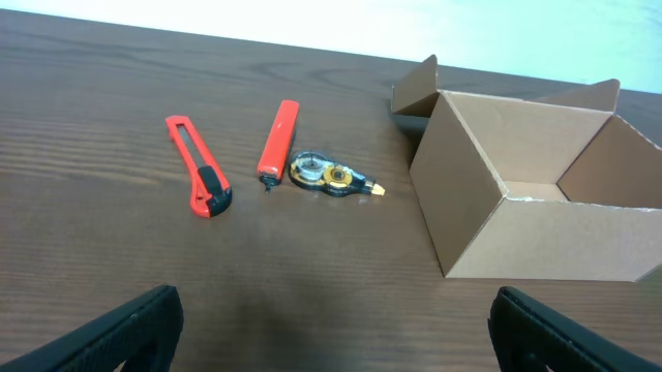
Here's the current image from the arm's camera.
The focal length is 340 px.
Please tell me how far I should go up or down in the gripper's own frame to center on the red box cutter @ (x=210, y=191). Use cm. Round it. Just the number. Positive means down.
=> 6
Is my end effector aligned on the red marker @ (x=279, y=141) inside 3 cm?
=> No.
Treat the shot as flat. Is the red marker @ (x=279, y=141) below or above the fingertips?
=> Above.
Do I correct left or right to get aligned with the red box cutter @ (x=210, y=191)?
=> left
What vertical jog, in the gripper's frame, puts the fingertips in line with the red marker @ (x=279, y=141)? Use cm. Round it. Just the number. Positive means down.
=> 3
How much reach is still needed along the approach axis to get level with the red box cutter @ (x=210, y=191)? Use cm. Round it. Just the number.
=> 19
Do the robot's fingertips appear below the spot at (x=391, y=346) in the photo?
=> No.
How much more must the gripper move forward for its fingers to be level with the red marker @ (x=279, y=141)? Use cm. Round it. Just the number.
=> 23
